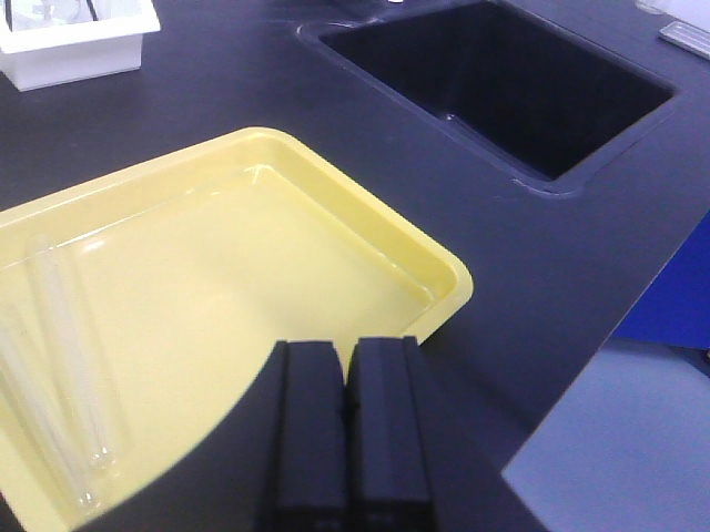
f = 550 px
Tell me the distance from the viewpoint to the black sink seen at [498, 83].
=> approximately 1116 millimeters
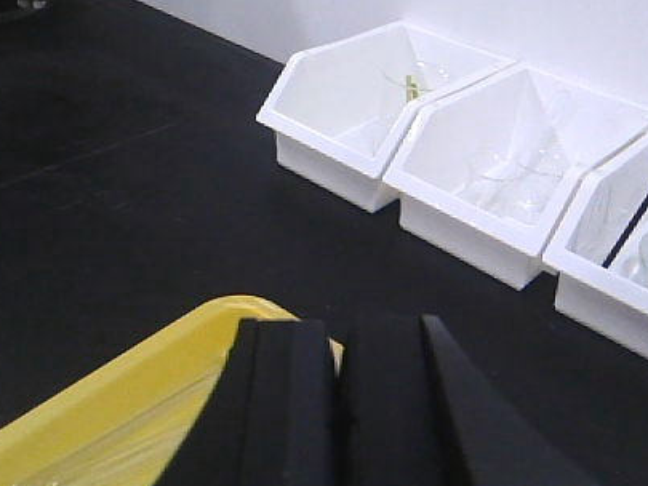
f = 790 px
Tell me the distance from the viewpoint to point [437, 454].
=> approximately 92 millimeters
